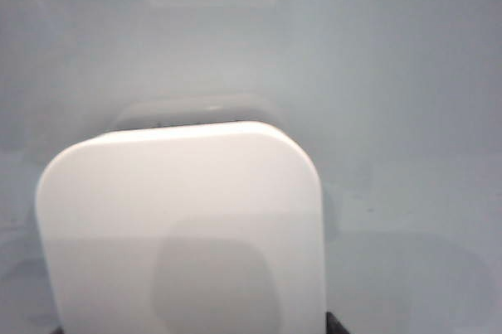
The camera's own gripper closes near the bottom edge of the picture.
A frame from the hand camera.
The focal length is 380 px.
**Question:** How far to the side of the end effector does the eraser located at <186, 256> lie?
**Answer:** With respect to the gripper tips, the lateral displacement of the eraser located at <186, 256> is 0.3 cm to the left.

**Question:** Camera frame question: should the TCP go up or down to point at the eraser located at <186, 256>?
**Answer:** Seen from the hand camera, aiming at the eraser located at <186, 256> calls for a shift up.

